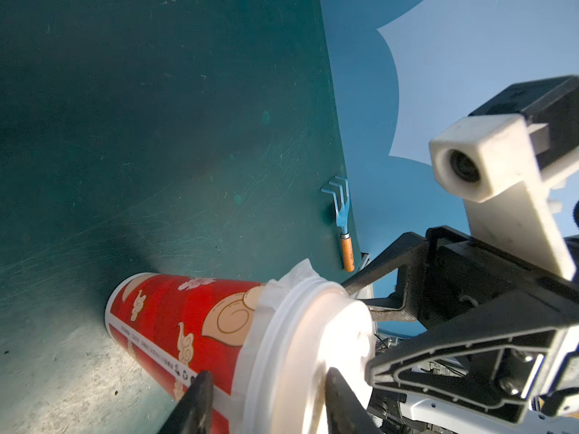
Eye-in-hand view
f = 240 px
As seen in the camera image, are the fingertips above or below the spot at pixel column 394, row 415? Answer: above
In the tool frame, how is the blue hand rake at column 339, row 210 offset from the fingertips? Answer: right: 14.2 centimeters, then down: 9.4 centimeters, then forward: 39.3 centimeters
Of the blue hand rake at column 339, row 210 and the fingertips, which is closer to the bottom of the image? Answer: the fingertips
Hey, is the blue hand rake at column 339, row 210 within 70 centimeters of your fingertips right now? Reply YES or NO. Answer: YES
